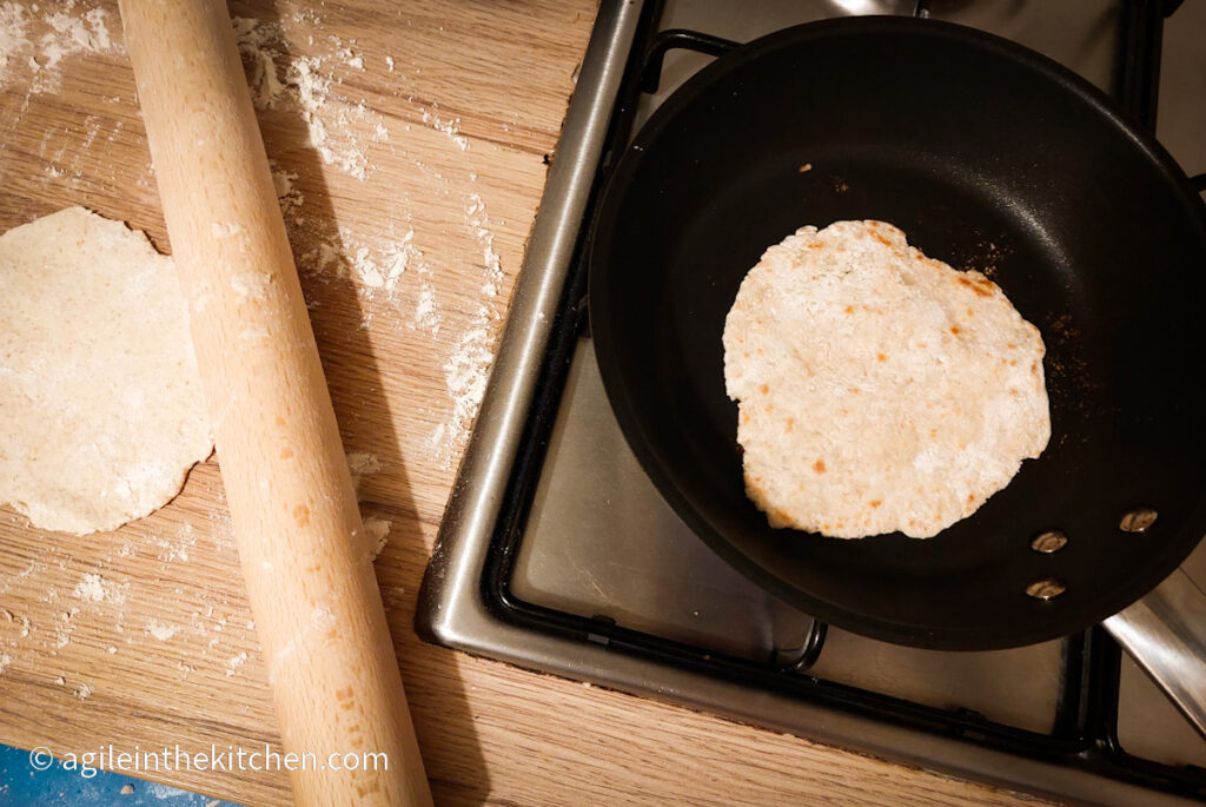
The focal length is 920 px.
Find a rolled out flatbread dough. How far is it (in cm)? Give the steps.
Position in the image: (878, 385)
Opposite edges: (739, 298), (1015, 469)
Apparent size = √((1015 - 739)² + (469 - 298)²) = 325 px
Real size ≈ 14.0 cm
Depth = focal length × real size / apparent size = 920 × 14.0 / 325 = 39.6 cm
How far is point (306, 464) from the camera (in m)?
0.341
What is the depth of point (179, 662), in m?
0.367
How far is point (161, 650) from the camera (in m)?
0.368
